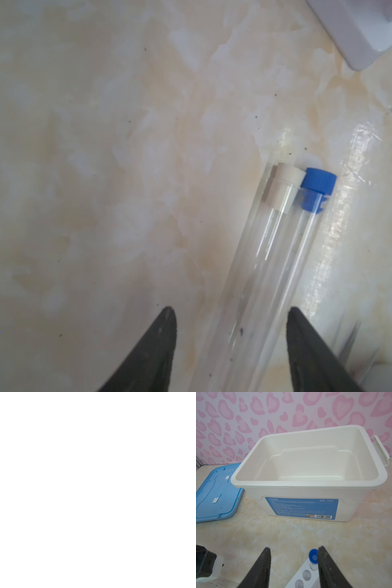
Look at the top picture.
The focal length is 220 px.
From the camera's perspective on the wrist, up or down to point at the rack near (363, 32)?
Up

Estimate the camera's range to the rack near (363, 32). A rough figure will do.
~11 cm

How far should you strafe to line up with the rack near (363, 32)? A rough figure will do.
Right: 7 cm

